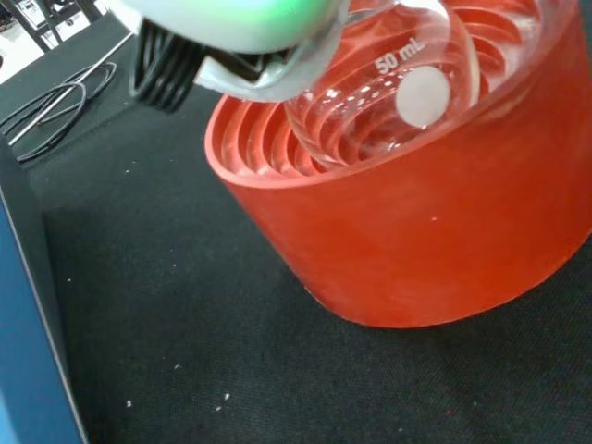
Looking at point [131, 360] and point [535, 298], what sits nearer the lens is point [535, 298].
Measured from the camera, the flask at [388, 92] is thirteen centimetres away.
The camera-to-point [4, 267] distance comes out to sixteen centimetres.
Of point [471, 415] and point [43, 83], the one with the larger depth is point [43, 83].
